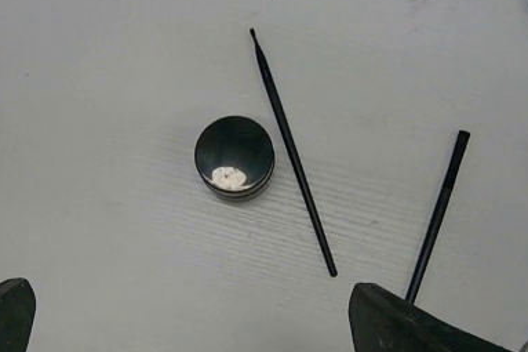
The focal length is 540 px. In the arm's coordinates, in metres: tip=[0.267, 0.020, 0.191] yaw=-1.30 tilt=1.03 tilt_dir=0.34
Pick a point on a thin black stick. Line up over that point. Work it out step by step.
Thin black stick: pixel (261, 55)
Spot straight below the gripper: (233, 302)
Gap right in the picture ≈ 0.018 m
Gap up in the picture ≈ 0.153 m
Picture right, in the arm's axes = (cos(yaw), sin(yaw)) = (cos(-1.30), sin(-1.30)) = (0.267, -0.964)
Picture up, in the arm's axes = (-sin(yaw), cos(yaw)) = (0.964, 0.267)
Move = gap right × picture right + gap up × picture up = 0.018 × (0.267, -0.964) + 0.153 × (0.964, 0.267) = (0.152, 0.023) m
Target = tip + move = (0.267, 0.020) + (0.152, 0.023) = (0.419, 0.043) m
Length of the move = √(0.152² + 0.023²) = 0.154 m
Lined up before moving (within 0.02 m)? 0.154 ≥ 0.02, so no
